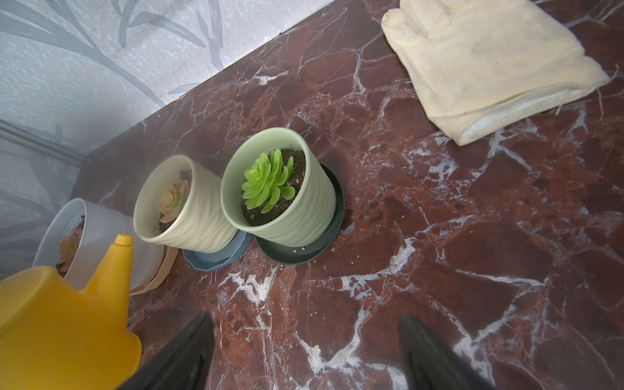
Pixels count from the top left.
[request] Is the green pot at (x=297, y=215) still farther away than 60mm along the line the tool tip is pointing? (yes/no)
[reply] Yes.
[request] For alignment with the green pot at (x=297, y=215), what lateral step should the arm take (millimeters)?
[reply] Left by 8mm.
